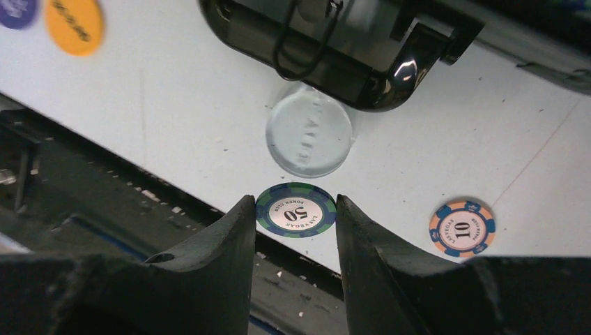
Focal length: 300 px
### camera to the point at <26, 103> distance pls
About 244 millimetres

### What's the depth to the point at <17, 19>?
About 225 millimetres

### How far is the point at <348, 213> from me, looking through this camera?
About 117 millimetres

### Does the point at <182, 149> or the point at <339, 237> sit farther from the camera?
The point at <182, 149>

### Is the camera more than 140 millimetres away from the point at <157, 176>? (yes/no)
Yes

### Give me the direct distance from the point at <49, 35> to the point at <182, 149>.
About 132 millimetres

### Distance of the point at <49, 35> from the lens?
About 224 millimetres

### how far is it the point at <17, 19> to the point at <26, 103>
About 63 millimetres

